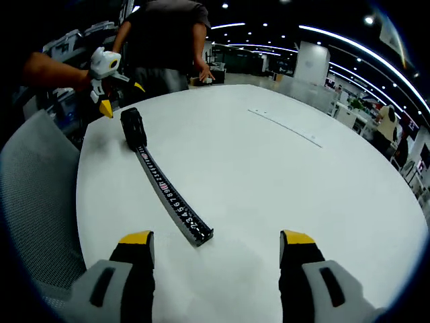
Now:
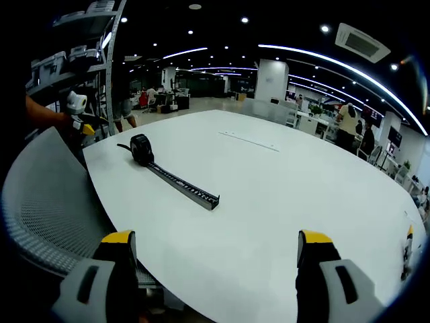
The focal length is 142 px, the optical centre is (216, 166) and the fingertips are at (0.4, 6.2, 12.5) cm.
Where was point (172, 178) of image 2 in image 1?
[156, 176]
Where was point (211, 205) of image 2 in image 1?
[197, 241]
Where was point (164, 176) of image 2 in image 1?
[148, 170]
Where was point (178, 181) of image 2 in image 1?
[162, 182]
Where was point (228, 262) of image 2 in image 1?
out of view
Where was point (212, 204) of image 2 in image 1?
[200, 239]
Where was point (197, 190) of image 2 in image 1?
[183, 205]
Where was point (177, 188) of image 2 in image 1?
[159, 193]
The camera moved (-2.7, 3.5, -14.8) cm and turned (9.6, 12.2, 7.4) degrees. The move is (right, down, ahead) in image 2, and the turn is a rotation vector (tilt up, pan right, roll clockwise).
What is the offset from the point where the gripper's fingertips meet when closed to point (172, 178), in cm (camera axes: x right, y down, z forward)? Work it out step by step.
In image 1: (156, 176)
Lens distortion: small
Without the rotation = (156, 176) rotated by (-9.6, -12.2, -7.4) degrees = (117, 215)
Shift in x = 117 − 172 = -55 px
Pixels from centre = 117 − 216 = -99 px
Depth = (focal length × move right − pixels from centre × move ahead) / shift = (142 × (-2.7) − (-99) × (-14.8)) / (-55) = (-383.4 − 1465.2) / (-55) = -1848.6 / (-55) = 33.6 cm
Right of the camera ≈ -11.0 cm
Down from the camera ≈ 3.1 cm
Offset = (right, down, depth) − fingertips = (-11.0, 3.1, 33.6) − (0.4, 6.2, 12.5) = (-11.4, -3.1, 21.1) cm
If I closed now, would that point be between the fingertips? no
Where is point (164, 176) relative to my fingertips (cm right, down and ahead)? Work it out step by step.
In image 1: (148, 170)
Lens distortion: small
Without the rotation = (148, 170) rotated by (-9.6, -12.2, -7.4) degrees = (106, 209)
Shift in x = 106 − 164 = -58 px
Pixels from centre = 106 − 216 = -110 px
Depth = (focal length × move right − pixels from centre × move ahead) / shift = (142 × (-2.7) − (-110) × (-14.8)) / (-58) = (-383.4 − 1628) / (-58) = -2011.4 / (-58) = 34.7 cm
Right of the camera ≈ -13.5 cm
Down from the camera ≈ 2.7 cm
Offset = (right, down, depth) − fingertips = (-13.5, 2.7, 34.7) − (0.4, 6.2, 12.5) = (-13.9, -3.5, 22.2) cm
If I closed now, would that point be between the fingertips? no
